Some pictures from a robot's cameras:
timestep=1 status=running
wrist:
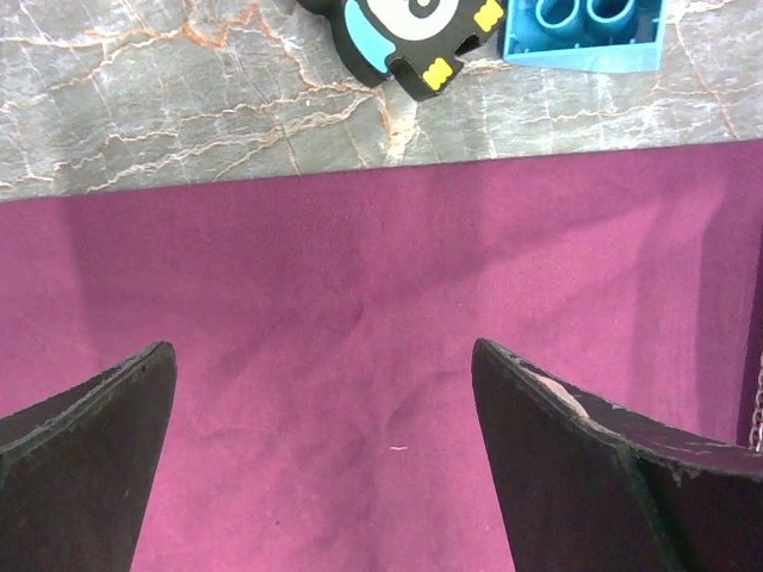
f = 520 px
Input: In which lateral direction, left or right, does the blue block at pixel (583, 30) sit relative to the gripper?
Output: right
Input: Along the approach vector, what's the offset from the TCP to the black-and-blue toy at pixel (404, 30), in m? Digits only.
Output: 0.083
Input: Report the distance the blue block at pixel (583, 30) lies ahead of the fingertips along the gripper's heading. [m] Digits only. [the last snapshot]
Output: 0.095
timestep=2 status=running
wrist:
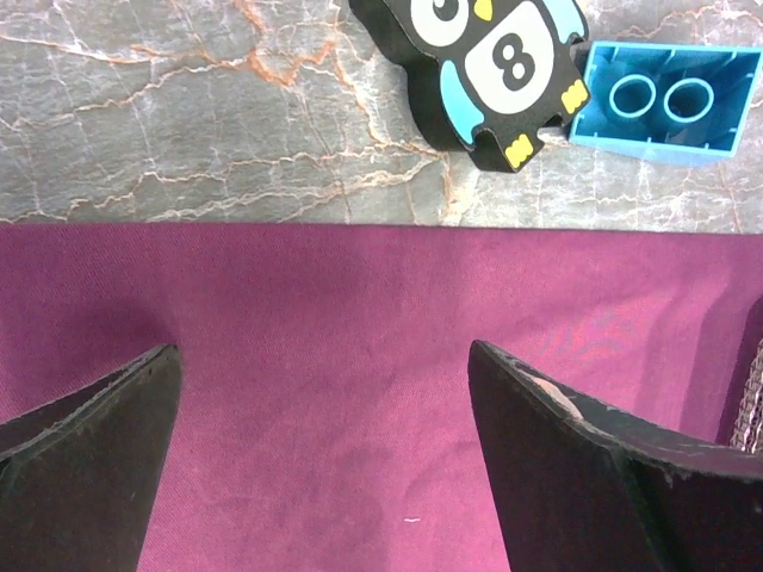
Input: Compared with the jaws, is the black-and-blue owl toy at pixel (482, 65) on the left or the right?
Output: right
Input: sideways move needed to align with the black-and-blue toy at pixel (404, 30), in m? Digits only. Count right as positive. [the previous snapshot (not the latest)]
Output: 0.027
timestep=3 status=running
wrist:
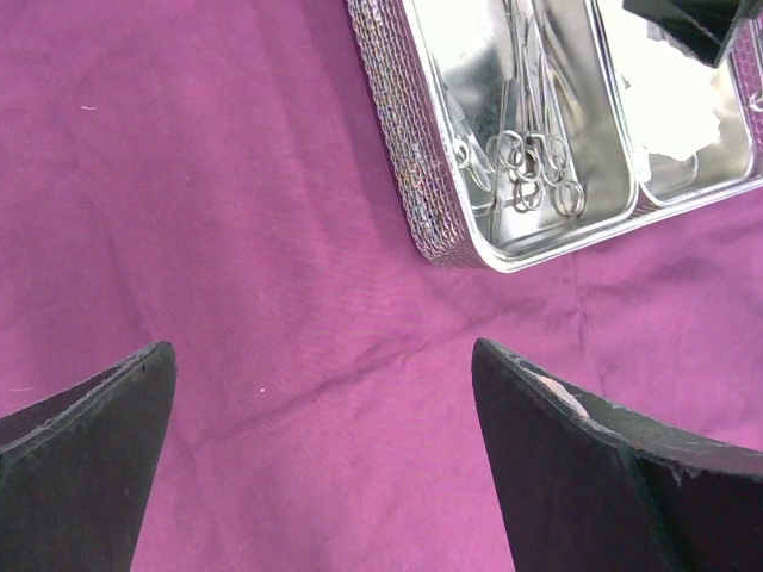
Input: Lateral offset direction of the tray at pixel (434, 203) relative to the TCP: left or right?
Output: right
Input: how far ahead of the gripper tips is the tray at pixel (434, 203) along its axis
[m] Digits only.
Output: 0.152
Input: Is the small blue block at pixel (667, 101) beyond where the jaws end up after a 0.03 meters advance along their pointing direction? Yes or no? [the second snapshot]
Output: yes
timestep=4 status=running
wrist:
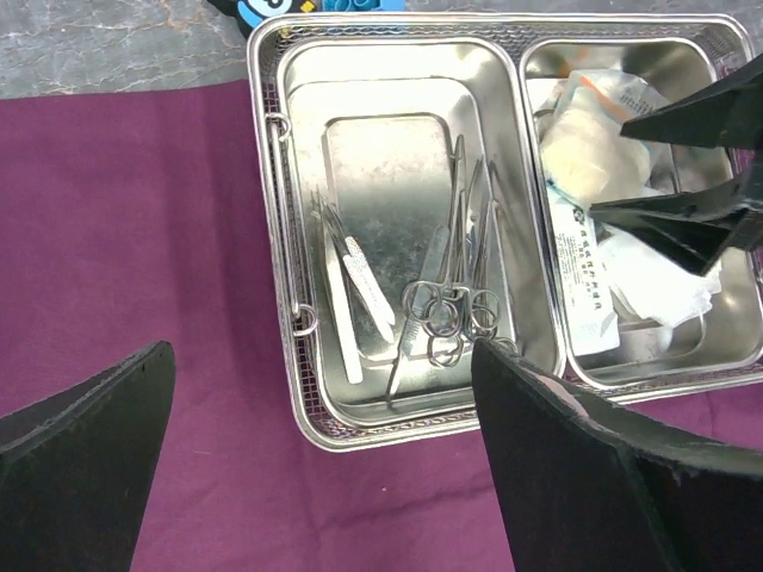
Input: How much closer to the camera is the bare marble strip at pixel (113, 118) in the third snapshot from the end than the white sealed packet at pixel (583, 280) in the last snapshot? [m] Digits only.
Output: 0.236
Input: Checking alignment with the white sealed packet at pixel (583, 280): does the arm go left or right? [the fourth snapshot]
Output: right
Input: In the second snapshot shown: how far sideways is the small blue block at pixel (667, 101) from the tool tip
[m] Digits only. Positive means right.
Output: 0.111
